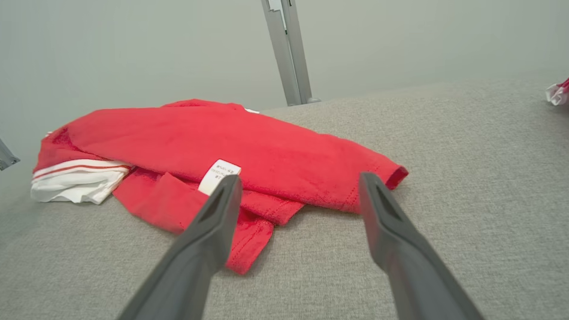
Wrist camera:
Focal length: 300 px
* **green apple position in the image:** no green apple in this image
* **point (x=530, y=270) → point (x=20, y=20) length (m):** 1.098
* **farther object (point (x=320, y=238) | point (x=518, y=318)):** point (x=320, y=238)
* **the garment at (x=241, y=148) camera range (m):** 0.293
